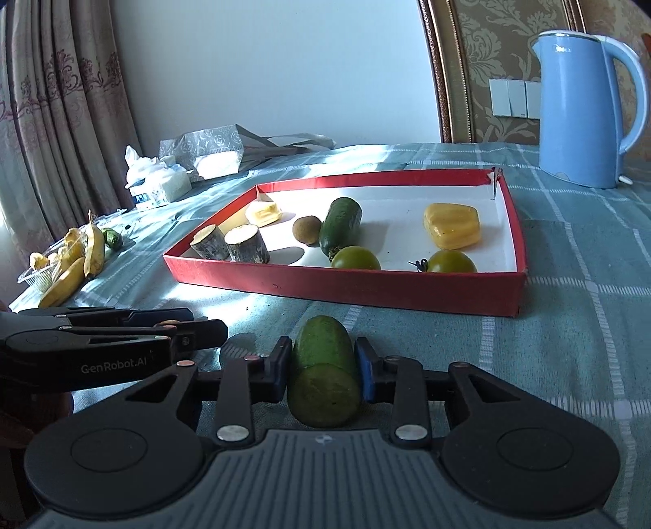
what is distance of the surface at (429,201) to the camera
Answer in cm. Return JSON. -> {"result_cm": 31.4}
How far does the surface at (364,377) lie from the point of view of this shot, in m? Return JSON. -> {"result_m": 0.107}
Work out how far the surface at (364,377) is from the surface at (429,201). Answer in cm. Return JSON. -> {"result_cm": 25.8}
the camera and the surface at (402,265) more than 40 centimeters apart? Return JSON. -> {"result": false}
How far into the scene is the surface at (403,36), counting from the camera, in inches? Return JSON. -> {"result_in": 21.7}
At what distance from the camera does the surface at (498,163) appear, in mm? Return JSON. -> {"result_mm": 409}
